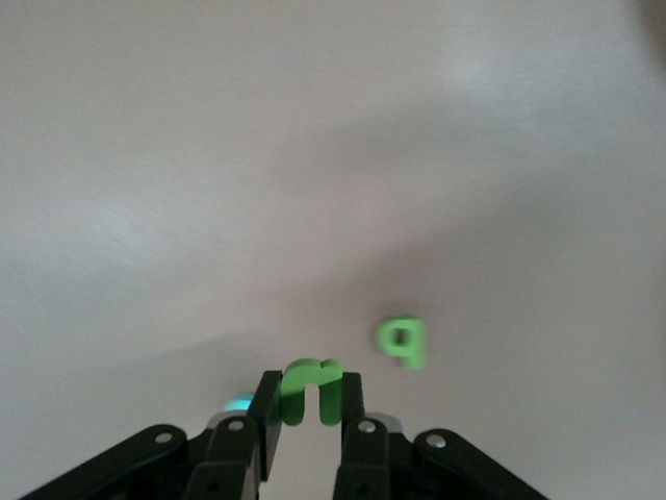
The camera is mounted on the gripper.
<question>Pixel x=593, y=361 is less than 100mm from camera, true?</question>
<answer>No</answer>
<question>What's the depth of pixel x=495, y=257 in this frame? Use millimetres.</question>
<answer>243mm</answer>
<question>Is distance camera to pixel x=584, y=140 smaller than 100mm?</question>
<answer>No</answer>
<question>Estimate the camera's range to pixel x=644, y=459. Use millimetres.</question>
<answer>273mm</answer>
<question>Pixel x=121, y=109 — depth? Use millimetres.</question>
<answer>216mm</answer>
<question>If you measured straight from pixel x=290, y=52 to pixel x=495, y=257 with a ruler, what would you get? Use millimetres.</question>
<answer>166mm</answer>
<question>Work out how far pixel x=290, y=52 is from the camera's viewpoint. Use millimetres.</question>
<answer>216mm</answer>
